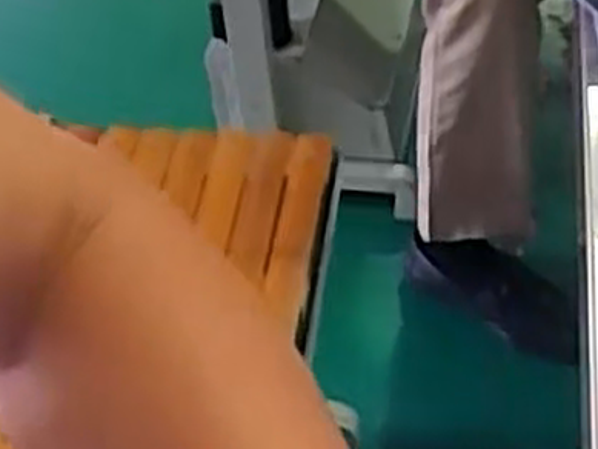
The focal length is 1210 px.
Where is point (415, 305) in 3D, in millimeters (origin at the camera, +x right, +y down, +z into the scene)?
(152, 105, 1568)

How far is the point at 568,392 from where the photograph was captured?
1.467 meters

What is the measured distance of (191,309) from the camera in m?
0.380

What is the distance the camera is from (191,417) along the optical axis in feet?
1.163

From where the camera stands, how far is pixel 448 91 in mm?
1339

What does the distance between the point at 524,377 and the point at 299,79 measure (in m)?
0.503

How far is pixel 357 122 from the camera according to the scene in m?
1.675

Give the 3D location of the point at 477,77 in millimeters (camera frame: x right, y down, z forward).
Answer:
(201, -166, 1353)

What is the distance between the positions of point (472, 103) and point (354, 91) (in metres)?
0.280

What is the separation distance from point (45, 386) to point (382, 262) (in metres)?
1.228

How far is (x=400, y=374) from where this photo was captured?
1.593m

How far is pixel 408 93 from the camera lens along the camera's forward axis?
1.596 m

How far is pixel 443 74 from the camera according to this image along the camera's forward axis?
4.388ft

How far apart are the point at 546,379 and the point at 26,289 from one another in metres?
1.191

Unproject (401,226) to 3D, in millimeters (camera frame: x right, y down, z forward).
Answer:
(139, 3, 1631)

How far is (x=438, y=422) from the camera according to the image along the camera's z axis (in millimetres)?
1555
